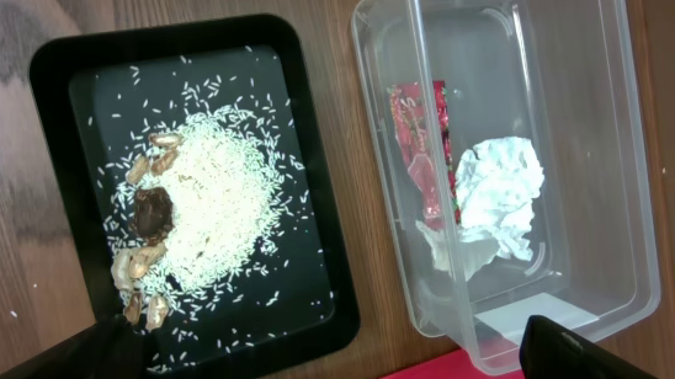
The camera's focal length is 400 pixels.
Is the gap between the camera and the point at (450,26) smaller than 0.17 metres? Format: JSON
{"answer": false}

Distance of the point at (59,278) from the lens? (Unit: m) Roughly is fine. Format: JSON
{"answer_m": 0.30}

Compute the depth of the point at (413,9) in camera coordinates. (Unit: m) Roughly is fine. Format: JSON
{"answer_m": 0.26}

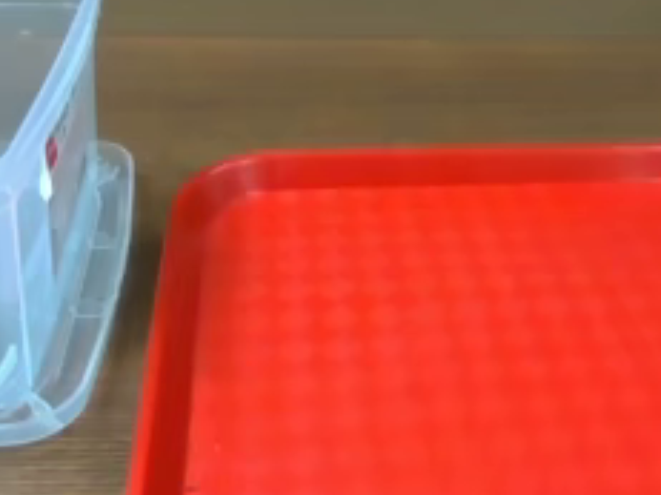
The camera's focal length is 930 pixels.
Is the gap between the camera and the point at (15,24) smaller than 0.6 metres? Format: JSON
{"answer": true}

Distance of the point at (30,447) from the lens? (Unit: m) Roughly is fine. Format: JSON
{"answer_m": 0.33}

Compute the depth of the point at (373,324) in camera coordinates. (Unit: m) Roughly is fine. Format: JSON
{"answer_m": 0.37}

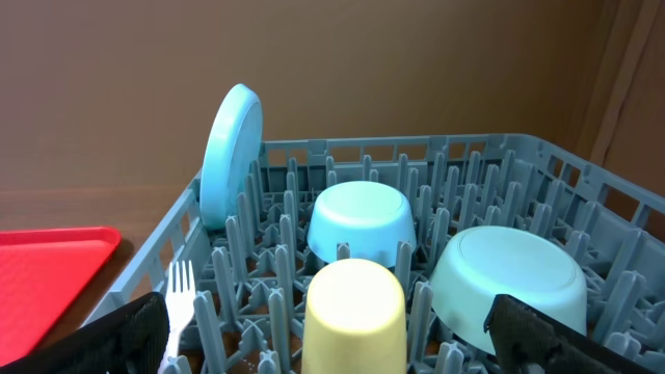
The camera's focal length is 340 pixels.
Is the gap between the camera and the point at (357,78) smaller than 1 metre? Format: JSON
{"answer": true}

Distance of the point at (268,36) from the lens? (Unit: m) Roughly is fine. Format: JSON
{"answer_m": 0.53}

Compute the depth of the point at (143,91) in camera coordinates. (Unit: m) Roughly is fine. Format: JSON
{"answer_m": 0.56}

